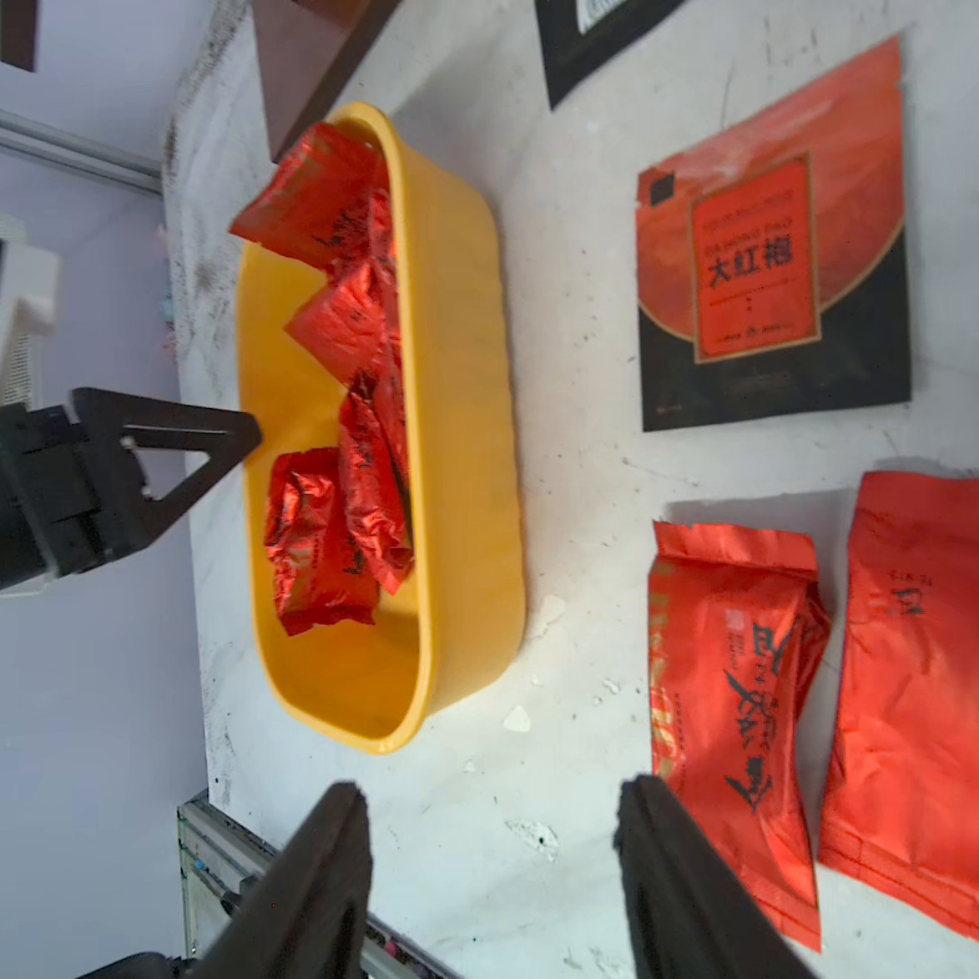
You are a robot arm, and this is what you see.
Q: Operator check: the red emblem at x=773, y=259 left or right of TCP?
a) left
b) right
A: b
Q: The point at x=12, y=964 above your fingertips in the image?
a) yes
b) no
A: b
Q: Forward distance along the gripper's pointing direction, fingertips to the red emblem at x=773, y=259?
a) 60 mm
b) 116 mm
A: b
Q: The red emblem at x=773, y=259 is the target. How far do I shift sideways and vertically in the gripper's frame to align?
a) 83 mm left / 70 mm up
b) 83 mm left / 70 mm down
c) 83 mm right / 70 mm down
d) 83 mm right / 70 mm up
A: d
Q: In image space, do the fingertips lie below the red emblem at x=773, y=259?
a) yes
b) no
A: a
